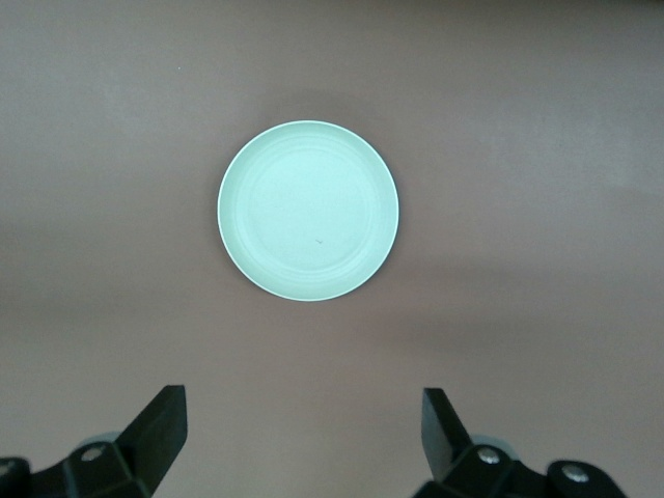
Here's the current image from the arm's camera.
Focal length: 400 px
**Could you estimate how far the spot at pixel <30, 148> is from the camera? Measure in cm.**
49.4

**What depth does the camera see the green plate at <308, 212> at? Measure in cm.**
51.0

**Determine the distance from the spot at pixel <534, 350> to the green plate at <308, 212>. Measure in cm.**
36.5

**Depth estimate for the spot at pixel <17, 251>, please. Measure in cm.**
51.6

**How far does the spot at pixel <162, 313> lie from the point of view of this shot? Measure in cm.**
53.6

